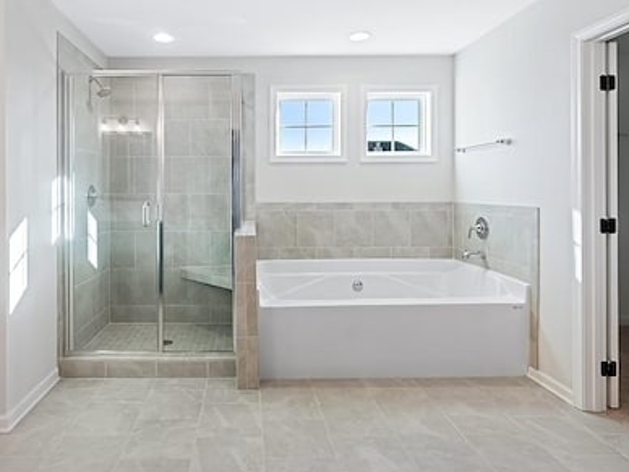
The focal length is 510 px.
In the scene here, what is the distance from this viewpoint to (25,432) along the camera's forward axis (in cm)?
248

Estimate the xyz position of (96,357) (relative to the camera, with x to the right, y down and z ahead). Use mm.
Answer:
(-1446, 803, 3286)

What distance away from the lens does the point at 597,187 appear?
9.81ft

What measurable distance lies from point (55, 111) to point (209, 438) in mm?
2184

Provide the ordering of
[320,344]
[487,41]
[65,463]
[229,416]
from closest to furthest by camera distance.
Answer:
[65,463]
[229,416]
[320,344]
[487,41]

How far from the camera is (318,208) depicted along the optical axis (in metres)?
4.66

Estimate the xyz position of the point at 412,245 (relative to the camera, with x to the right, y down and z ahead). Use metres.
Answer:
(0.85, 0.07, 4.76)

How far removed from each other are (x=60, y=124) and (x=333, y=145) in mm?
2407

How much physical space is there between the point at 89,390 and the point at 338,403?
150 centimetres

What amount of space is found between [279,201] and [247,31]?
5.05 ft

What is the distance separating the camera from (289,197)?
464cm

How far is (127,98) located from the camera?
11.7ft

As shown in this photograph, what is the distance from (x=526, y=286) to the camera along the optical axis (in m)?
3.55

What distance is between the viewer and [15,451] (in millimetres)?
2293

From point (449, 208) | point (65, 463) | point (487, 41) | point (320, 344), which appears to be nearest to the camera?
point (65, 463)

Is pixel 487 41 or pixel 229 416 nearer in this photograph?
pixel 229 416

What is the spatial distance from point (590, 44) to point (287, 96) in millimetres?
2403

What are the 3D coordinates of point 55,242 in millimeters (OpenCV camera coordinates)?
(-1655, 43, 3101)

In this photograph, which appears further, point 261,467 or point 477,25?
point 477,25

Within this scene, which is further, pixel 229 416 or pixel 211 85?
pixel 211 85

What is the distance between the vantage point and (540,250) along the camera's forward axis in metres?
3.42

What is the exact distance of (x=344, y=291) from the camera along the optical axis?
4463 mm

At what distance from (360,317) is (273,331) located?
1.86 feet
